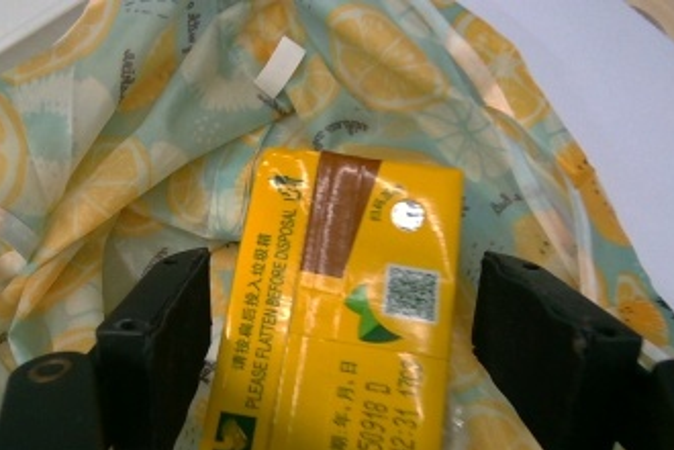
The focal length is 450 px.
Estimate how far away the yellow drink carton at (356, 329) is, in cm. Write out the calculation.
Physical span ≈ 3.9 cm
Edge pixels: (227, 315), (450, 340)
Span in pixels = √((450 - 227)² + (340 - 315)²) = 224 px
Distance = focal length · physical span / span in pixels = 450 · 3.9 / 224 = 7.8 cm
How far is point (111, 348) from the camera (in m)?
0.07
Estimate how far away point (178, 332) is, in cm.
7.8
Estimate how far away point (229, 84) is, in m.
0.17
